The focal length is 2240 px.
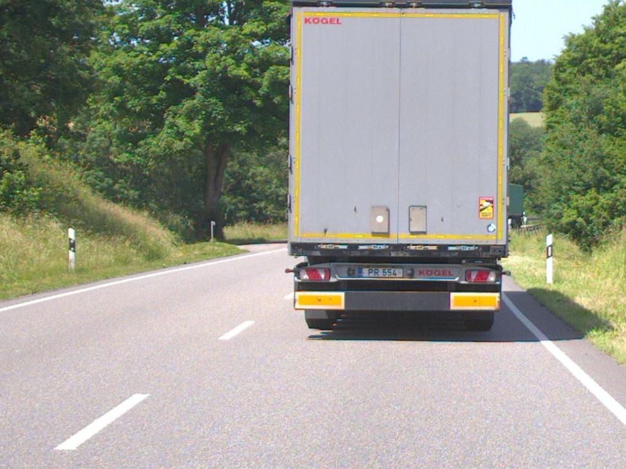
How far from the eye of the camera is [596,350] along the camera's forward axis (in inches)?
957

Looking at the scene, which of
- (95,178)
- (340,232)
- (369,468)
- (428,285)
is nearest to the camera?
(369,468)

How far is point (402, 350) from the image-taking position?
947 inches

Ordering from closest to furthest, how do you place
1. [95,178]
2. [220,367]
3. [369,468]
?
[369,468] → [220,367] → [95,178]

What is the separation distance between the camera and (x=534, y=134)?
24825mm

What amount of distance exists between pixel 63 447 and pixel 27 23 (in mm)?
53537

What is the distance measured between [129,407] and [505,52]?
29.6ft

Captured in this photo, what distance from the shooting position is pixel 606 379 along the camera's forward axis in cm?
2032

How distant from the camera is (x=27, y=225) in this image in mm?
51502

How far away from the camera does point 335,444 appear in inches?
575

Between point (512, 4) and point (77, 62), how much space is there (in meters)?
43.8

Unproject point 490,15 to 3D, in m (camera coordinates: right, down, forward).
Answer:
(1.96, -2.42, 24.80)

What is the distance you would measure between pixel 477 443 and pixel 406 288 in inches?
462

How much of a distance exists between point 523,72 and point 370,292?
3139 mm

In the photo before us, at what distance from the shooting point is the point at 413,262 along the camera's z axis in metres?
28.4

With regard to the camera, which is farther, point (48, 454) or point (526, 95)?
point (526, 95)

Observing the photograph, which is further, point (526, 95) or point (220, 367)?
point (526, 95)

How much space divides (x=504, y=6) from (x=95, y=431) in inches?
428

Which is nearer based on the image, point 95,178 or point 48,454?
point 48,454

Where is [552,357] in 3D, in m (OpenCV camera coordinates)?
(2.58, 1.31, 24.03)

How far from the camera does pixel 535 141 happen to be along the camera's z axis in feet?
81.3

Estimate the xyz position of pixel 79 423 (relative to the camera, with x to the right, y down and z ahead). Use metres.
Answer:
(-1.65, 1.32, 15.92)

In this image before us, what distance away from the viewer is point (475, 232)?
24.8m
